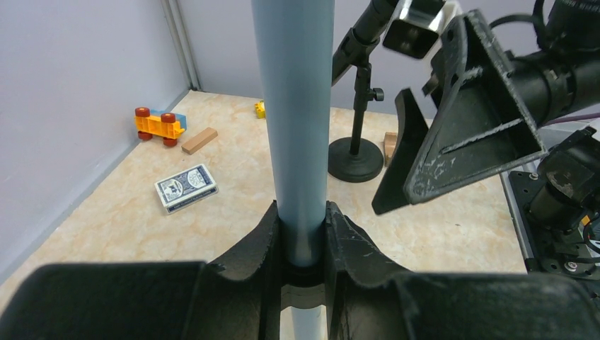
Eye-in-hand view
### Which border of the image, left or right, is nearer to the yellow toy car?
left

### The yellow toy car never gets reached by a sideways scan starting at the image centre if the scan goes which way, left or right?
right

